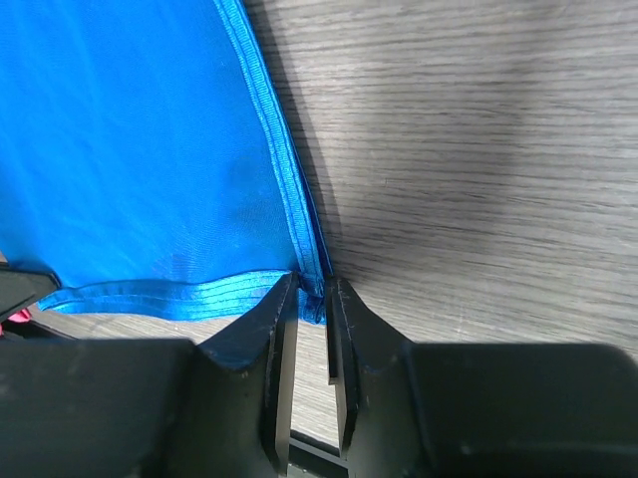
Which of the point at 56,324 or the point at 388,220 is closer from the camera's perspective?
the point at 388,220

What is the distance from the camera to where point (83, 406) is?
3.1 centimetres

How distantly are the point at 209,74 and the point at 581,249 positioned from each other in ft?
0.418

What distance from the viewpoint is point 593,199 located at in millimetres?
100

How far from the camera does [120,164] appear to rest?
176 millimetres

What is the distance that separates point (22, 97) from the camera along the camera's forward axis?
0.611 ft

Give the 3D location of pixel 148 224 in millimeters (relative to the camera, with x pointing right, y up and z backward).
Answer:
(-84, 7, -189)

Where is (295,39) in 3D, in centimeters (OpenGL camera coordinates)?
(-0.7, 5.9, -11.4)

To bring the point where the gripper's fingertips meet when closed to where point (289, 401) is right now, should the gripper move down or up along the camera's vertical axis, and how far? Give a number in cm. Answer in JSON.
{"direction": "down", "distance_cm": 3.1}

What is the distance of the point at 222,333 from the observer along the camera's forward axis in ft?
0.292

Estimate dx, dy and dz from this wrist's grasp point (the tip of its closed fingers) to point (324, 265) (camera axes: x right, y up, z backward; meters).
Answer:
(0.004, 0.008, -0.002)

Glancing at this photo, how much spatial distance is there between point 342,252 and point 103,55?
119 mm

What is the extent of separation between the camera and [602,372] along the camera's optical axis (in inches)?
1.27

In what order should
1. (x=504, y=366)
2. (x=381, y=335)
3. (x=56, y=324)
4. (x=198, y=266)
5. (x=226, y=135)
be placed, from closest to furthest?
(x=504, y=366) → (x=381, y=335) → (x=226, y=135) → (x=198, y=266) → (x=56, y=324)

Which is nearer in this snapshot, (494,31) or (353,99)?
(494,31)

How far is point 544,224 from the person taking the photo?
0.108m

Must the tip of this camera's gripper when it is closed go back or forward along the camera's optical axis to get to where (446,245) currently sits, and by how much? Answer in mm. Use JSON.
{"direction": "back", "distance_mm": 24}

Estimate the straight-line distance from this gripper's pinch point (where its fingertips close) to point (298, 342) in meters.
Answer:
0.049

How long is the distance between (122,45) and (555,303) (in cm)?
17.3

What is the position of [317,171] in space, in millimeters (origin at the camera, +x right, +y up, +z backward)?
(-1, 23, -134)

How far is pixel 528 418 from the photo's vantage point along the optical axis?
0.098 feet

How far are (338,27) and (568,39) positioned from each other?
0.185 feet

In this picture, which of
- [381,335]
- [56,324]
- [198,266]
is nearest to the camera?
[381,335]

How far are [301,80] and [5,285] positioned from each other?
9.73 inches

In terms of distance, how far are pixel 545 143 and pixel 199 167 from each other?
0.119 meters

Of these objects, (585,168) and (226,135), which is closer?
(585,168)

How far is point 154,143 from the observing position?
16.0 centimetres
